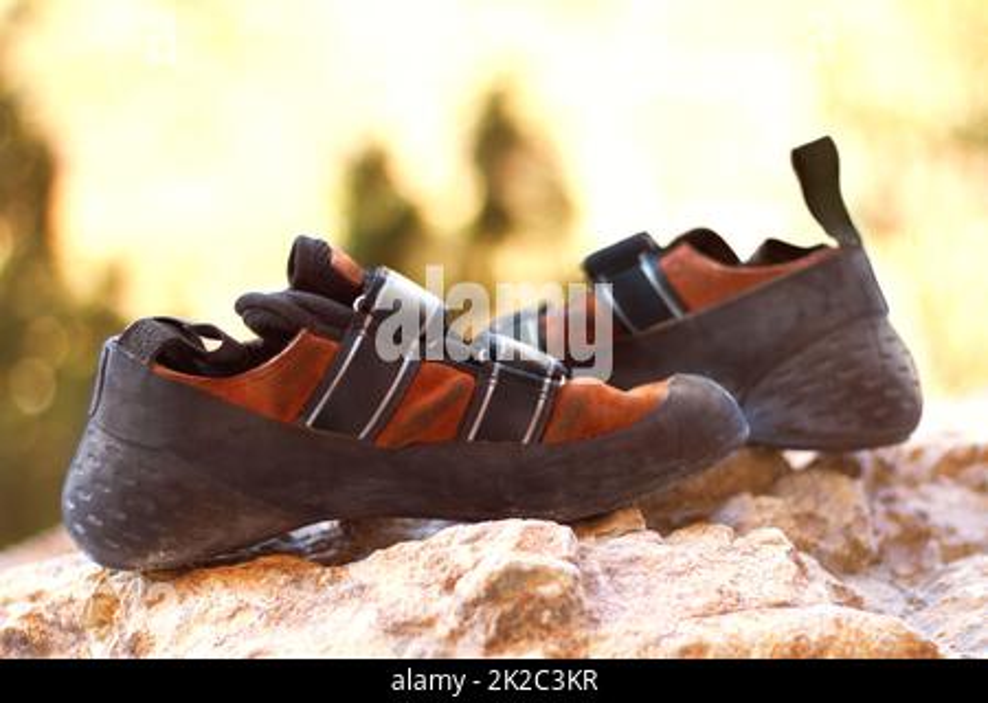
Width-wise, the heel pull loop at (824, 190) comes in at seventeen millimetres.
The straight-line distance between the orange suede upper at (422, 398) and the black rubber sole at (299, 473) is fifty-four millimetres.
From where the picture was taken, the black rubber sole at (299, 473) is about six hundred sixty-two millimetres away.
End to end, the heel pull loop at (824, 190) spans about forty-seven millimetres.
